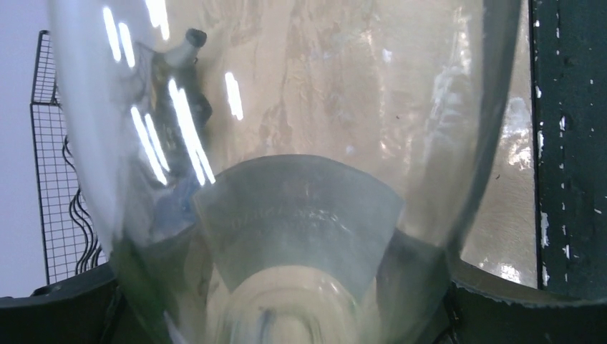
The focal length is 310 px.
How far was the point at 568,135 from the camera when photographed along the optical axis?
0.472ft

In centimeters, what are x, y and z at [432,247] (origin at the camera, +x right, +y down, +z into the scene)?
(7.9, 4.7, 19.6)

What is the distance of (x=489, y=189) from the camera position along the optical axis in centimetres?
17.1

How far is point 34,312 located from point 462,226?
0.192m

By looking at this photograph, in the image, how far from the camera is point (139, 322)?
0.276 feet

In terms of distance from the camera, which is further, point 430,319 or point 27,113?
point 27,113

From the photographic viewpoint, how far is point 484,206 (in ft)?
0.570

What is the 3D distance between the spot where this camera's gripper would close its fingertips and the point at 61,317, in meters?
0.099

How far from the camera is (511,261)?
16.5 centimetres

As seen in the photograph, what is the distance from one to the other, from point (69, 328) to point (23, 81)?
2.351 ft

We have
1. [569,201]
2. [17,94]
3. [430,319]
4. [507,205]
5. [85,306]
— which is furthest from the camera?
[17,94]

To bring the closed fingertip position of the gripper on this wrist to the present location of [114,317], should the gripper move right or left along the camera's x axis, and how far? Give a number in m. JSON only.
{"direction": "left", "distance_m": 0.039}

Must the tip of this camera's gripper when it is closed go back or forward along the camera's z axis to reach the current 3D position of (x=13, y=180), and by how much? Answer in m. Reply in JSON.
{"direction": "forward", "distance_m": 0.399}

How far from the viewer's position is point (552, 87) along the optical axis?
0.483 ft

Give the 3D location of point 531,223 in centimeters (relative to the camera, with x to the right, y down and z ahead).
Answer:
(11.6, 2.5, 15.8)

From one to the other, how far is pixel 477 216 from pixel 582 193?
0.161 ft

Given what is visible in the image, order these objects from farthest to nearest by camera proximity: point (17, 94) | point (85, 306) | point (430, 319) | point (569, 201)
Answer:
point (17, 94)
point (569, 201)
point (430, 319)
point (85, 306)

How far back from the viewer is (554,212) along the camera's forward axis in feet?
0.490

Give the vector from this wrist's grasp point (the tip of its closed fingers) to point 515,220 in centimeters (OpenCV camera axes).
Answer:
(11.9, 0.0, 1.4)

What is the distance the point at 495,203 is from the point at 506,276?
0.040 metres

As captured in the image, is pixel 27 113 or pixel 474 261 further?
pixel 27 113

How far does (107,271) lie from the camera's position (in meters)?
0.083

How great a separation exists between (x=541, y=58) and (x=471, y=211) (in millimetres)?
86

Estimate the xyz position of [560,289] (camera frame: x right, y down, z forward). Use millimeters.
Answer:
(123, 56, 149)

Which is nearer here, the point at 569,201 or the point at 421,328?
the point at 421,328

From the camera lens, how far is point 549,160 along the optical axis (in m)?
0.150
